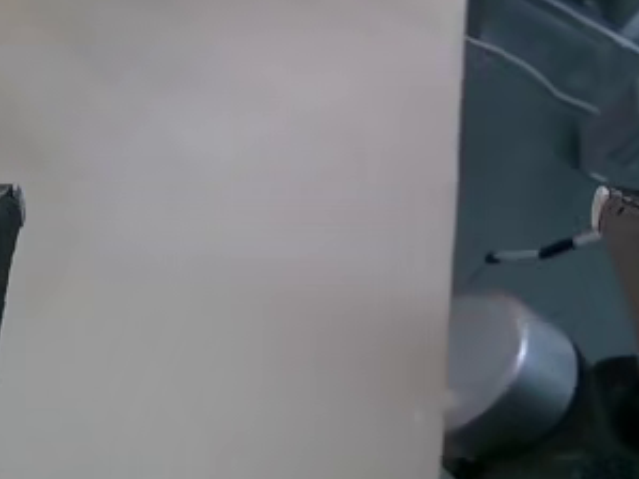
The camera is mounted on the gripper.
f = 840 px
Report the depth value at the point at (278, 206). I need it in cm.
About 29.2 cm
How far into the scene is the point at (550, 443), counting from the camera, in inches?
About 17.1 in
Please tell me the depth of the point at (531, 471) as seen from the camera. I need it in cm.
About 40.8 cm
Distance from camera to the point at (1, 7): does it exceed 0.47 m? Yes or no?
No
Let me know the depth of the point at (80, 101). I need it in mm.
About 275 mm
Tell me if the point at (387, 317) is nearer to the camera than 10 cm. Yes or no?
No
